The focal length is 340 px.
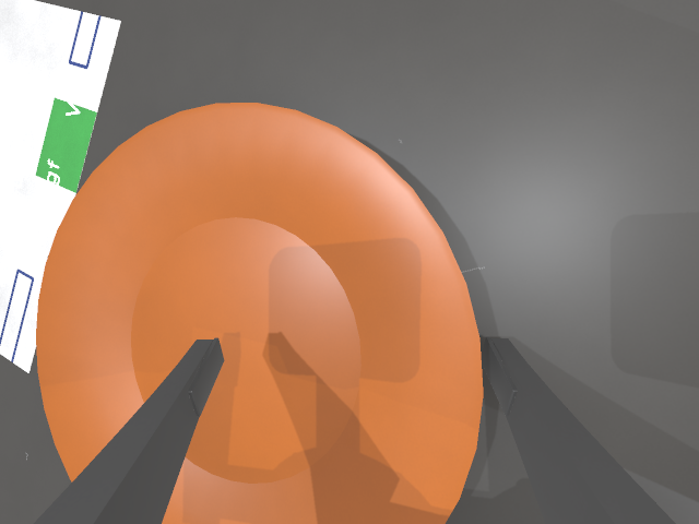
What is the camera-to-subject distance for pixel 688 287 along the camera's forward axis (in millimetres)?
114

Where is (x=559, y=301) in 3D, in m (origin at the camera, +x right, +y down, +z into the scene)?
(0.077, 0.015, 0.125)

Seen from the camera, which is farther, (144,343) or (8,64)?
(8,64)

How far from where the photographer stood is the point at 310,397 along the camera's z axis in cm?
14.9

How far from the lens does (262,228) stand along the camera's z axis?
0.15 m

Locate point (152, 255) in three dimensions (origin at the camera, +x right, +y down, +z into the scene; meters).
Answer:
(-0.099, -0.003, 0.173)

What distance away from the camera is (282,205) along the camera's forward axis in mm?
149

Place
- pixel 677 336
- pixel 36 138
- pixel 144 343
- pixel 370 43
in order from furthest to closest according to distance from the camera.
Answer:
pixel 36 138, pixel 144 343, pixel 370 43, pixel 677 336

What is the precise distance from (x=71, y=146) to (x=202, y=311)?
128 mm

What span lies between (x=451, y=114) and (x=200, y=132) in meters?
0.11

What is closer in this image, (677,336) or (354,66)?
(677,336)

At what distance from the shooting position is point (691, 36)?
113 millimetres

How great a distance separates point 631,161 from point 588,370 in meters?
0.07

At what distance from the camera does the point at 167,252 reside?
0.561 ft

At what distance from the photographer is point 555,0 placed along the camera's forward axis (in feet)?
0.41

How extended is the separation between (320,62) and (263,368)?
13.9cm

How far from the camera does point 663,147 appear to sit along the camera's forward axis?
4.55 inches

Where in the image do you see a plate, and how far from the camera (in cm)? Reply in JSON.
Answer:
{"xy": [288, 311], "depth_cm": 15.2}
